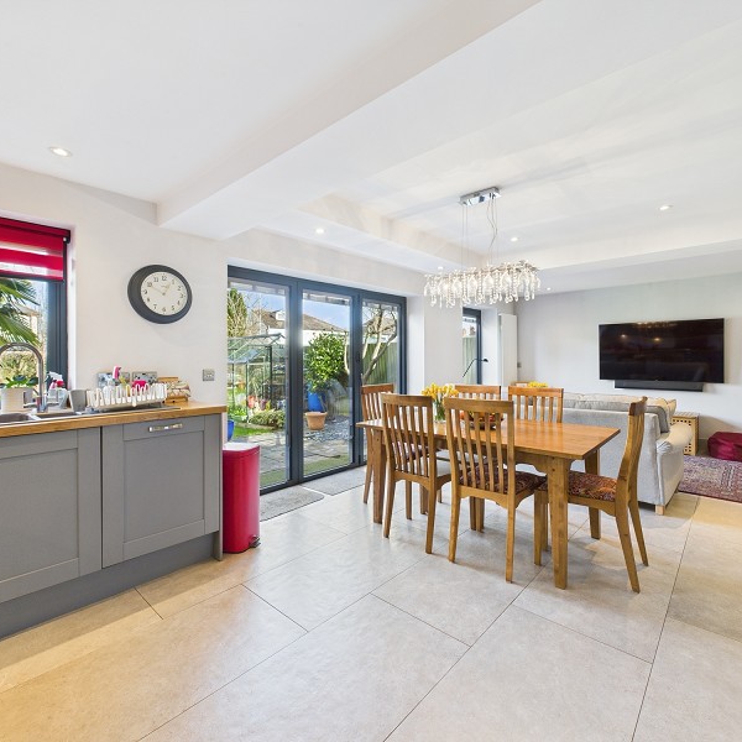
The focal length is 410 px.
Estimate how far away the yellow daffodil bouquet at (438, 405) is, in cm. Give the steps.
Endpoints: (421, 393), (459, 393)
True size ≈ 29.7 cm
Size in the image = 459 - 421 = 38 px
Depth = focal length · true size / size in the image = 410 · 29.7 / 38 = 320.4 cm
